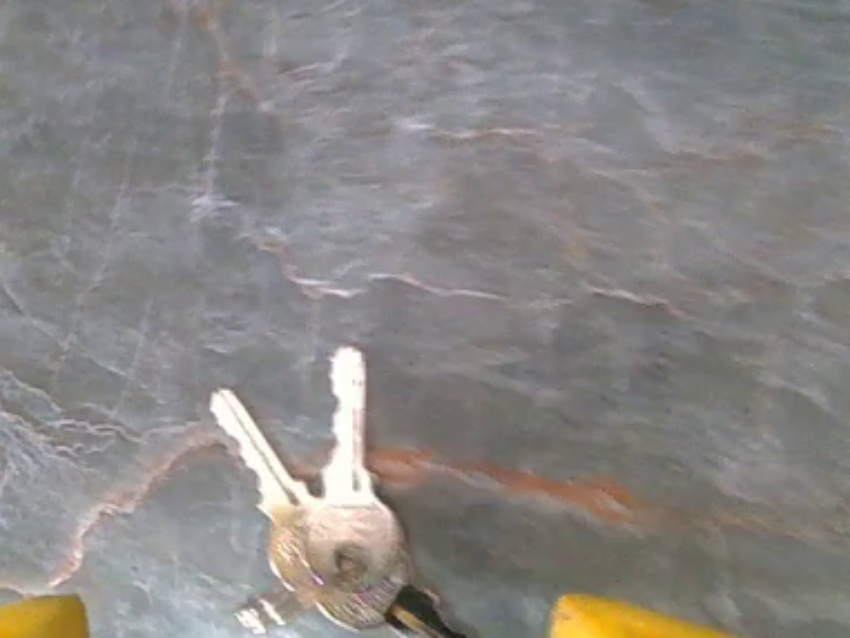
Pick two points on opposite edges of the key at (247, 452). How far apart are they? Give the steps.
Actual span ≈ 2.4 cm
Edges: (209, 403), (294, 512)
Span in the image = √((294 - 209)² + (512 - 403)²) = 138 px
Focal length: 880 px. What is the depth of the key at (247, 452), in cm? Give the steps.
Depth = focal length × actual span / span in the image = 880 × 2.4 / 138 = 15.3 cm
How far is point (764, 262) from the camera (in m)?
0.130
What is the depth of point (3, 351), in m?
0.167
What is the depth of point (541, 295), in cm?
13.9
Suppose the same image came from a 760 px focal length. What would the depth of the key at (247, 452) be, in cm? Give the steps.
Depth = focal length × actual span / span in the image = 760 × 2.4 / 138 = 13.2 cm
